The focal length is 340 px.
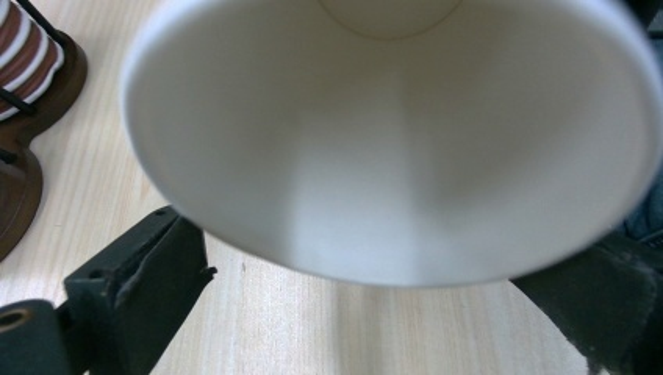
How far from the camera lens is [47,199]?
0.715 feet

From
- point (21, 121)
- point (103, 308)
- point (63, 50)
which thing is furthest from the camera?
point (63, 50)

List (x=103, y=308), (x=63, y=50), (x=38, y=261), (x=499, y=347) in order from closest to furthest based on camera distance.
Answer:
(x=103, y=308)
(x=499, y=347)
(x=38, y=261)
(x=63, y=50)

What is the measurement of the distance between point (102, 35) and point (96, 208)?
0.16m

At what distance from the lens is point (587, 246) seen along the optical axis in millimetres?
64

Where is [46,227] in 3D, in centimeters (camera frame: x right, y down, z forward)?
(-17.7, 2.5, 20.9)

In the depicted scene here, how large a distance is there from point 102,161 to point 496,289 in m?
0.25

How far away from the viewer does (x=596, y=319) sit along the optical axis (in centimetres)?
6.4

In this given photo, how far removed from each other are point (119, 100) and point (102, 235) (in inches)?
4.06

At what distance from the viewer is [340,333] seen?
16.1 centimetres

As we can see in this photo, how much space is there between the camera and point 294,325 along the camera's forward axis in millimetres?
165

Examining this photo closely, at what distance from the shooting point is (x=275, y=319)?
167mm

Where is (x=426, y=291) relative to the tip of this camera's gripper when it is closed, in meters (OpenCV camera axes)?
(0.036, 0.042, 0.049)

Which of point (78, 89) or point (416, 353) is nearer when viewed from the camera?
point (416, 353)

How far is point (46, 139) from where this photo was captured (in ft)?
0.79

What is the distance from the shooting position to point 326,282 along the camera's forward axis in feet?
0.56

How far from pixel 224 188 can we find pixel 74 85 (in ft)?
0.85

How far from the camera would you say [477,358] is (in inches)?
5.85

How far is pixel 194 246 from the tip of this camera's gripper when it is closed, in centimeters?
5.4

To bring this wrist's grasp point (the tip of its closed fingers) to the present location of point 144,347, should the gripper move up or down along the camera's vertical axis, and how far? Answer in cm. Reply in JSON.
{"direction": "down", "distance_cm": 2.4}

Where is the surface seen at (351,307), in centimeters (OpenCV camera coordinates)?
(1.0, 5.8, 16.5)

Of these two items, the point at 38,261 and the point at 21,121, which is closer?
the point at 38,261

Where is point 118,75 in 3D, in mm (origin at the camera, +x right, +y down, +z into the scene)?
(-162, -85, 255)

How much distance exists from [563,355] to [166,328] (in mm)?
159

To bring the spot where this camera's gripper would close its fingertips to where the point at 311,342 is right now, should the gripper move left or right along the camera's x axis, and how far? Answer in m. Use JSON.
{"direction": "left", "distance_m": 0.019}

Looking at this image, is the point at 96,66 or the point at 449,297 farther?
the point at 96,66
